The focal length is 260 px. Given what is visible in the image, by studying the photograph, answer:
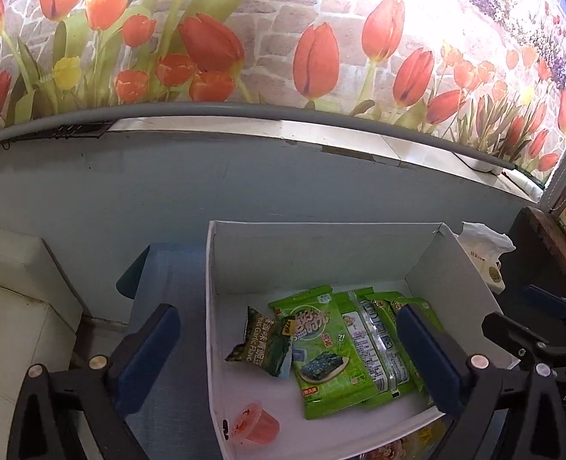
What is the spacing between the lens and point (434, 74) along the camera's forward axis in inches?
11.50

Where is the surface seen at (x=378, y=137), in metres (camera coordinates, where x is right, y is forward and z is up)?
(0.180, 0.457, 0.176)

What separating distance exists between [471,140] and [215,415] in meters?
0.55

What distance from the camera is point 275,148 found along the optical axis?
376 mm

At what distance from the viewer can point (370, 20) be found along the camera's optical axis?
236mm

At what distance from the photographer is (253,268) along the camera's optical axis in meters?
0.28

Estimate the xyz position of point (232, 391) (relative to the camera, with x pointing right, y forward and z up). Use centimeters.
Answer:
(-5.2, 22.7, -16.2)

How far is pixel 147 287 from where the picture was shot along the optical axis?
30.5 cm

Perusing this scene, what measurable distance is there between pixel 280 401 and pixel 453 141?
0.48 m

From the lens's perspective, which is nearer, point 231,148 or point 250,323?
point 250,323

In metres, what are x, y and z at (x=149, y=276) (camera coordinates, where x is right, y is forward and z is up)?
(-0.179, 0.317, -0.062)

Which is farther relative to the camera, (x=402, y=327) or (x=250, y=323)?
(x=250, y=323)

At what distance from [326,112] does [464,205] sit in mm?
384

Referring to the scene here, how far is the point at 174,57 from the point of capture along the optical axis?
24.3 centimetres

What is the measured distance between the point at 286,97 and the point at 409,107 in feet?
0.62

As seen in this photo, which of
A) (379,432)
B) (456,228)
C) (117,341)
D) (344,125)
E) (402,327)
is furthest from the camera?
(117,341)

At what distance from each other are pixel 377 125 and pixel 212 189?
10.76 inches

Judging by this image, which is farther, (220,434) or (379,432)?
(379,432)

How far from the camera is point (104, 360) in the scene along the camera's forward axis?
0.06 metres

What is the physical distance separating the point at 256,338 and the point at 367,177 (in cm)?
30.9

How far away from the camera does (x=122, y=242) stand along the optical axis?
46.9 cm

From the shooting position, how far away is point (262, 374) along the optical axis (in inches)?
9.65

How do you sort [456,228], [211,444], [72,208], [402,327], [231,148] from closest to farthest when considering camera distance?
[402,327] < [211,444] < [231,148] < [72,208] < [456,228]
